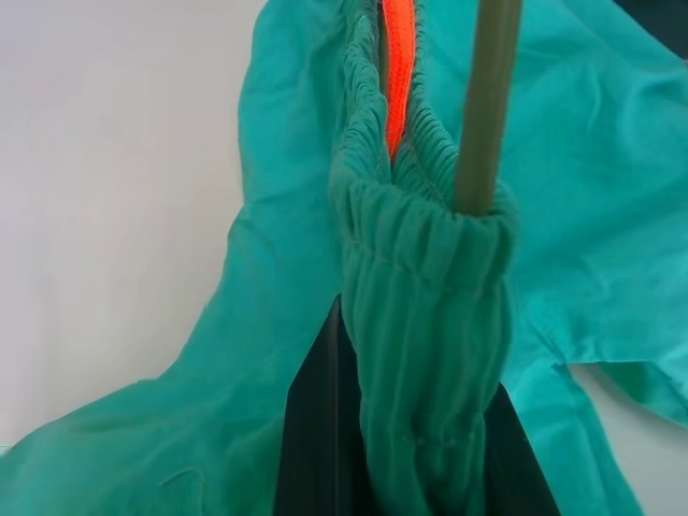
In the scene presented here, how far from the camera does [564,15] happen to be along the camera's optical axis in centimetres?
18.1

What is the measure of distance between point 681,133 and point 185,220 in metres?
0.215

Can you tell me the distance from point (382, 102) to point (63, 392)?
0.594ft

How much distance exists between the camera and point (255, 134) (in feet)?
0.660

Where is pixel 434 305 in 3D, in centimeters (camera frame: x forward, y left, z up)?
(5.5, -1.2, -0.6)

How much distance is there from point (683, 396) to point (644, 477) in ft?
0.104

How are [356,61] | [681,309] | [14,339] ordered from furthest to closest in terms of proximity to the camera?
[14,339], [681,309], [356,61]

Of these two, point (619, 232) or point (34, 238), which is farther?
point (34, 238)

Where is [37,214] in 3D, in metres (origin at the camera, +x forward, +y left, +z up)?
(0.218, 0.162, 0.024)

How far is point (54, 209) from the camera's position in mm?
218

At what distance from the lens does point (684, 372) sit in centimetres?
13.9

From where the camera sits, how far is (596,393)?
0.493 ft

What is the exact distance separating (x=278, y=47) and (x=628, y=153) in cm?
17.0

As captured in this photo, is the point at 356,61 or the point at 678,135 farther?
the point at 678,135

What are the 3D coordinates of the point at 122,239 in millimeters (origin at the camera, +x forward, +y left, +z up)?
(205, 110, 10)

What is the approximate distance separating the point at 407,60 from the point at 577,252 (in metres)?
0.102

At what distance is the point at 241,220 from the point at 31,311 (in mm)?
112

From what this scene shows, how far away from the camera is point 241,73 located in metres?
0.237

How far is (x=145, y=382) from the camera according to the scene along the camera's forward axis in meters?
0.163

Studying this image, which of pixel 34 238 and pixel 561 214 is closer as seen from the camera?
pixel 561 214

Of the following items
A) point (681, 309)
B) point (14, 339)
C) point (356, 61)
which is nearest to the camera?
point (356, 61)

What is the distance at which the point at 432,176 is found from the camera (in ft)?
0.245

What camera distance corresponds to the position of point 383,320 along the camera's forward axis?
2.28 inches
